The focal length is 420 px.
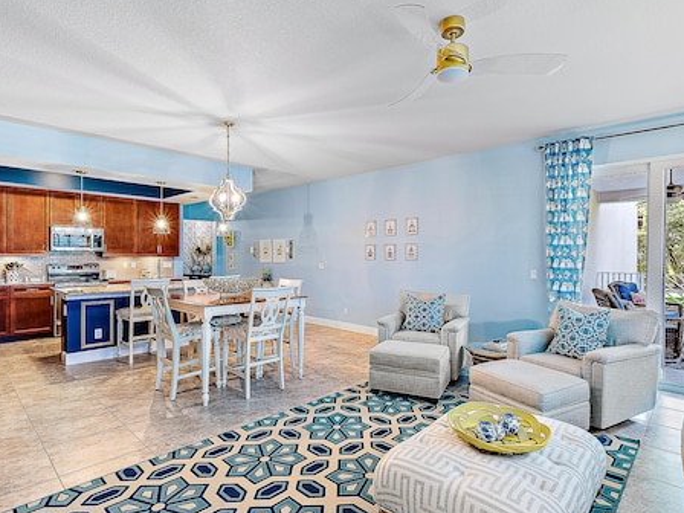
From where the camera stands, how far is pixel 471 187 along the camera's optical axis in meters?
5.50

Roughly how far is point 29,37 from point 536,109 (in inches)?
155

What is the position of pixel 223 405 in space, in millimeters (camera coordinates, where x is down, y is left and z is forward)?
(1287, 1012, 3585)

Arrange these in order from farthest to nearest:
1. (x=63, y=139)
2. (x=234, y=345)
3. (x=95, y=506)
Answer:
(x=234, y=345), (x=63, y=139), (x=95, y=506)

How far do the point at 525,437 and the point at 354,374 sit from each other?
2.66 m

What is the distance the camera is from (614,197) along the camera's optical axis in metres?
4.77

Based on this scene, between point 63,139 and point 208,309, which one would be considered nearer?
point 208,309

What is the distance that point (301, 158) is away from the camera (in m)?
5.77

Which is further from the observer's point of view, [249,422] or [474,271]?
[474,271]

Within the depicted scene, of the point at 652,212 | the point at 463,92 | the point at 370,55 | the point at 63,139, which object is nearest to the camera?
the point at 370,55

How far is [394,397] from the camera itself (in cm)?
370

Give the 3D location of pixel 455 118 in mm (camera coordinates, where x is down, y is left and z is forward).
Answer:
(-1356, -1130, 4132)

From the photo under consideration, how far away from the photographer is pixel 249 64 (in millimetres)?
3020

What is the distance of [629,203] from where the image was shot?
183 inches

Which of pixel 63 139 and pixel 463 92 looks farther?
pixel 63 139

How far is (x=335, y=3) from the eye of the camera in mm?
2292

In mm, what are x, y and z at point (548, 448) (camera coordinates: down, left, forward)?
(903, -975, 1914)

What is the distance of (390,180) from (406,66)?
3.56m

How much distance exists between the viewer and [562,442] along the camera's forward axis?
199 cm

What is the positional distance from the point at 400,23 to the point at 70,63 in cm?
232

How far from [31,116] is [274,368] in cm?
353

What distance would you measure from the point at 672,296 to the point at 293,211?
6137 mm

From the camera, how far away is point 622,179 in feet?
15.4
